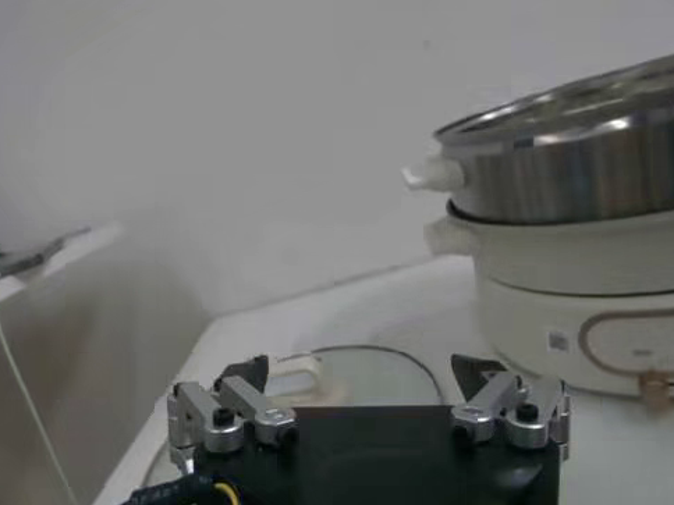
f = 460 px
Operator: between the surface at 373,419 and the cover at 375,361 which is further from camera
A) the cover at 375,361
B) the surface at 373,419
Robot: A
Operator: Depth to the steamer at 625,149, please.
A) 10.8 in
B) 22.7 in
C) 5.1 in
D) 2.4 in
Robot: A
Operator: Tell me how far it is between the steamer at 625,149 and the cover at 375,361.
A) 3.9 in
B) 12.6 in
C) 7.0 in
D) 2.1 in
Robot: B
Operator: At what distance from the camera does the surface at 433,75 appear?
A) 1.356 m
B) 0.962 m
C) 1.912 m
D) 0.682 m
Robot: D
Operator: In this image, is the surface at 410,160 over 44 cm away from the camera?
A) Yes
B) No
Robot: A
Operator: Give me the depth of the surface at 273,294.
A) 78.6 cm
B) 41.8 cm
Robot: A
